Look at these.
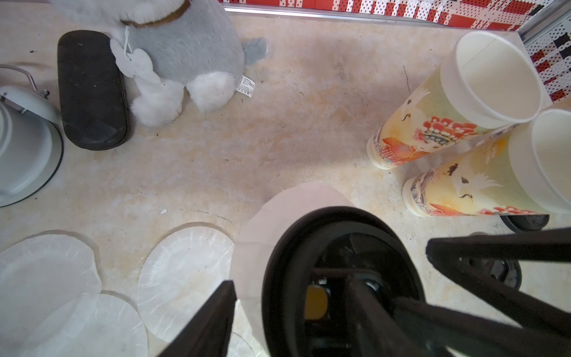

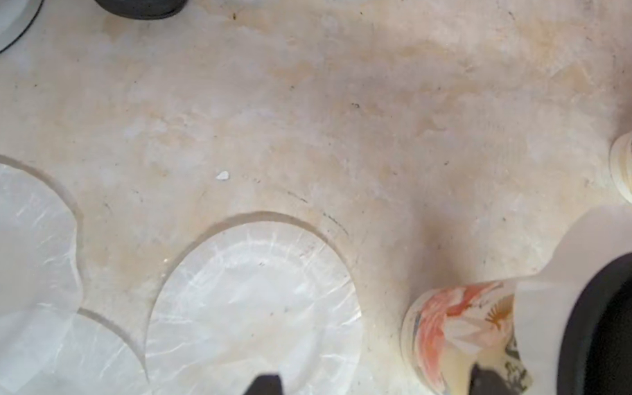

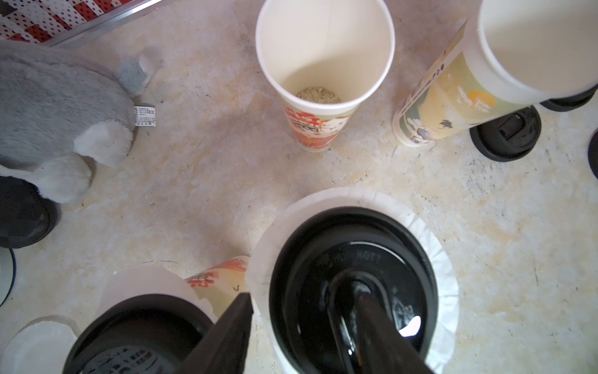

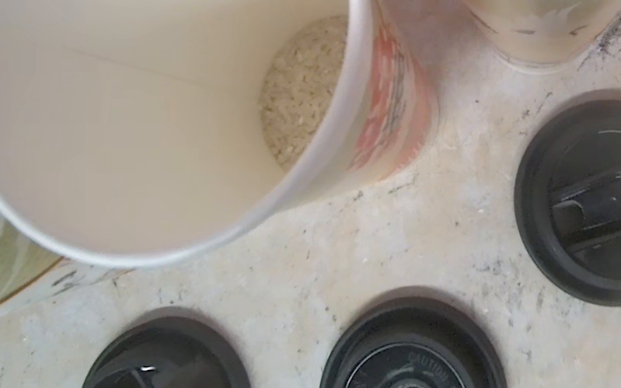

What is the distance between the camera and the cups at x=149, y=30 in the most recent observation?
approx. 17.1cm

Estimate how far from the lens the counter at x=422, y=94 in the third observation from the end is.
approx. 33.6cm

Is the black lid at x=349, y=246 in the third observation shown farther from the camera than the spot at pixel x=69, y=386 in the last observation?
no

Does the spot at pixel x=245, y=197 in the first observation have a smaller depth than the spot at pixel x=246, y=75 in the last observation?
no

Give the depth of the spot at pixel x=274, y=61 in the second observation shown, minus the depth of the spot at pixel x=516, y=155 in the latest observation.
7.2cm

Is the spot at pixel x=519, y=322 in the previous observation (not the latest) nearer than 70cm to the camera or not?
yes

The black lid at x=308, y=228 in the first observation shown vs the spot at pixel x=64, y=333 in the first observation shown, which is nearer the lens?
the black lid at x=308, y=228 in the first observation shown

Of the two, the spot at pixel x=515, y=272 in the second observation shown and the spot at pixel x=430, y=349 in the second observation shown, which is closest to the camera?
the spot at pixel x=430, y=349 in the second observation shown

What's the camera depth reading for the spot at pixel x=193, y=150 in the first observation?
approx. 28.3cm

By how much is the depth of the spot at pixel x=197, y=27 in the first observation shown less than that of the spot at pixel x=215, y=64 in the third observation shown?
10.1cm

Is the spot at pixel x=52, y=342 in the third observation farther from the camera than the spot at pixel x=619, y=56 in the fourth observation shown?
yes

